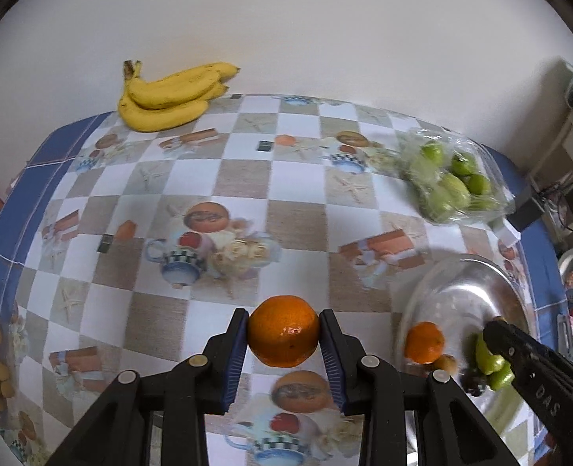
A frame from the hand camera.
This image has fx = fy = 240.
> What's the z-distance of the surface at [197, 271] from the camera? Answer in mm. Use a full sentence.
The z-distance from the camera to the surface at [197, 271] is 226 mm.
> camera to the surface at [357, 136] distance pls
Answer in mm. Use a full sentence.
The camera sees the surface at [357, 136] at a depth of 347 mm.
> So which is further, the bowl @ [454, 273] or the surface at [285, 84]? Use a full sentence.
Of the bowl @ [454, 273] and the surface at [285, 84], the more remote from the camera is the surface at [285, 84].
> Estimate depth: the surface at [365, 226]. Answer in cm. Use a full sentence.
The estimated depth of the surface at [365, 226] from the camera is 26.3 cm.
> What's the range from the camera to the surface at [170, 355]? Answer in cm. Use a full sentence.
The surface at [170, 355] appears at a camera distance of 18.3 cm.
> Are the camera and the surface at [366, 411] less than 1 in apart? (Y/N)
N
